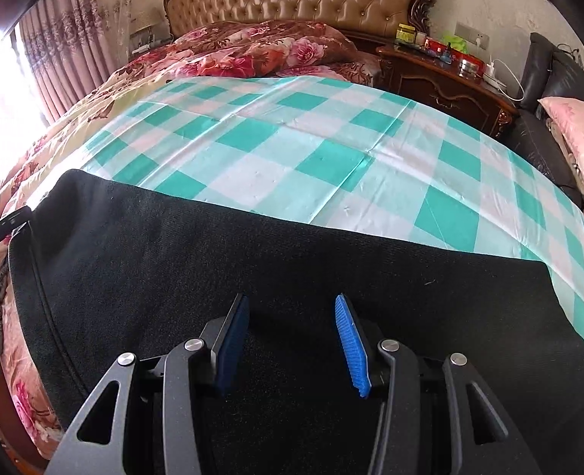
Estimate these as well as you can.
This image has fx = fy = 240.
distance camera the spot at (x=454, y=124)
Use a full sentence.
The range from the camera to the spot at (x=454, y=124) is 26.7 cm.

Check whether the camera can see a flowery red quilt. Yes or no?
yes

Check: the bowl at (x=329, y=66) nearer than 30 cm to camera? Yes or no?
I'd need a view that shows the bowl, and this one doesn't.

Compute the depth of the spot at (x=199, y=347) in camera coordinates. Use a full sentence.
In this image, the depth of the spot at (x=199, y=347) is roughly 7.3 cm.

